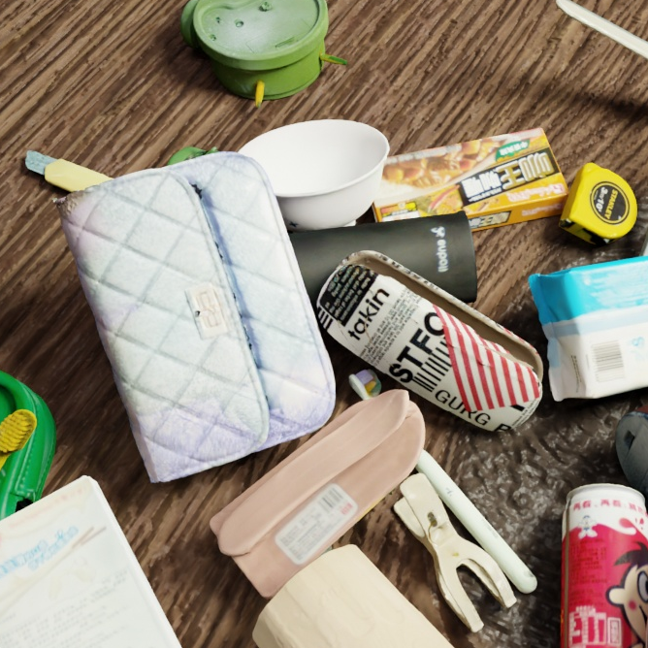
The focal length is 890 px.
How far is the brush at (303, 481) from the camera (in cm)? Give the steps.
Opposite edges: (235, 562), (419, 407)
Physical span parallel to the image plane: about 14.8 cm
Apparent span = sqrt((419 - 235)^2 + (562 - 407)^2) = 241 px
Depth = focal length * physical span / apparent span = 890 * 14.8 / 241 = 54.7 cm
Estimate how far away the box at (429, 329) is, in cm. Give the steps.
Opposite edges: (325, 281), (537, 406)
Physical span parallel to the image plane: about 16.8 cm
Apparent span = sqrt((537 - 325)^2 + (406 - 281)^2) = 246 px
Depth = focal length * physical span / apparent span = 890 * 16.8 / 246 = 60.8 cm
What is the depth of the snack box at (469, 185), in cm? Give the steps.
Opposite edges: (372, 205), (560, 169)
Physical span parallel to the image plane: about 15.4 cm
Apparent span = sqrt((560 - 372)^2 + (205 - 169)^2) = 191 px
Depth = focal length * physical span / apparent span = 890 * 15.4 / 191 = 71.8 cm
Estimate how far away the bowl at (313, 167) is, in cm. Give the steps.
Opposite edges: (238, 151), (388, 151)
Physical span parallel to the image plane: about 11.5 cm
Apparent span = 388 - 238 = 150 px
Depth = focal length * physical span / apparent span = 890 * 11.5 / 150 = 68.2 cm
